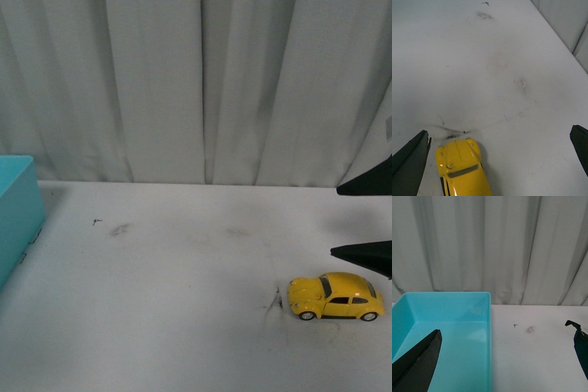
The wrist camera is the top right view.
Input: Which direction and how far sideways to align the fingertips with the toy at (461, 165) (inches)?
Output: left by 0.9in
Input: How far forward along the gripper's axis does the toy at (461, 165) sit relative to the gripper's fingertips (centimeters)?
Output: 3.1cm
